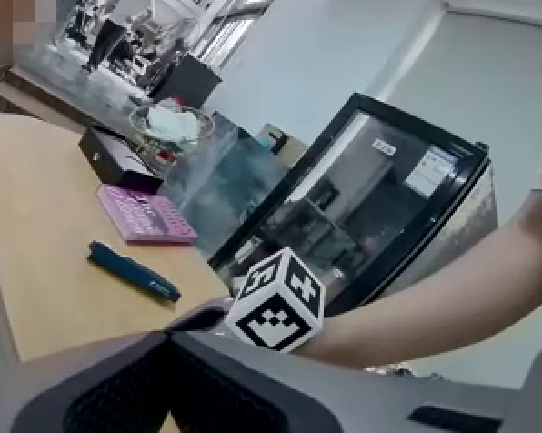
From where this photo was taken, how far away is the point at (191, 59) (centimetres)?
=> 246.8 cm
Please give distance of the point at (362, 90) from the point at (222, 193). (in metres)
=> 1.190 m
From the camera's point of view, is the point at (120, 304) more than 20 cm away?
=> yes
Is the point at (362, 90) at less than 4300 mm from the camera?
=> yes
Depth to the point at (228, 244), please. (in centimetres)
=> 86.4 cm
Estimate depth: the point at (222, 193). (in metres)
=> 1.690 m
